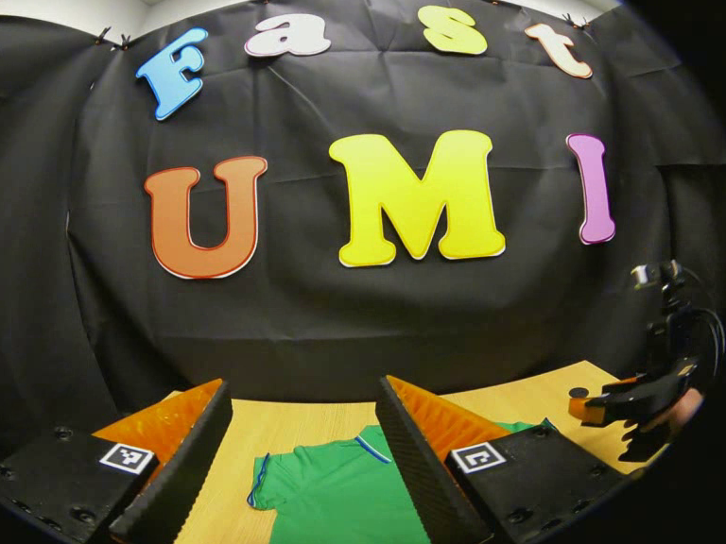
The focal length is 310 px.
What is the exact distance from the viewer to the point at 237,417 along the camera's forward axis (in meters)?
0.527

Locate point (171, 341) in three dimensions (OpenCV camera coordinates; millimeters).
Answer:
(-435, 192, 582)

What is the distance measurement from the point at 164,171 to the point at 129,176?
4.24 inches

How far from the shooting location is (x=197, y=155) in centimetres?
59.9

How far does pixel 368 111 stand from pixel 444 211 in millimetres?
302

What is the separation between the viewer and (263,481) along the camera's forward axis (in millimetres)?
344

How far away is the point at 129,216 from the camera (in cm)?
55.9

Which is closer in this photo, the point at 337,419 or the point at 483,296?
the point at 337,419

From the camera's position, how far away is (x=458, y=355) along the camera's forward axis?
628mm

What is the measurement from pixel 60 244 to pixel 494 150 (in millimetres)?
1070

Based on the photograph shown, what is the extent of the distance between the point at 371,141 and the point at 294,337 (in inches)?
19.66

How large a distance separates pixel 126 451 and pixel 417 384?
0.653 meters

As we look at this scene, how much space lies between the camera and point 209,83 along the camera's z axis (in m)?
0.585

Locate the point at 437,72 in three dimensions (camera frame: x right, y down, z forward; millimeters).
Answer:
(215, -559, 588)

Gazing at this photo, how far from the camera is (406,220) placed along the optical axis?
1.947 feet

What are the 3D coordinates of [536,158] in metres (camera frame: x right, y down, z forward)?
(0.412, -0.283, 0.566)

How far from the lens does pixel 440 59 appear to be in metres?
0.586

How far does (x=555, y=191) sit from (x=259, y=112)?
2.359ft

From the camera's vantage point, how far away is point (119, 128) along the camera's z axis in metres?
0.546
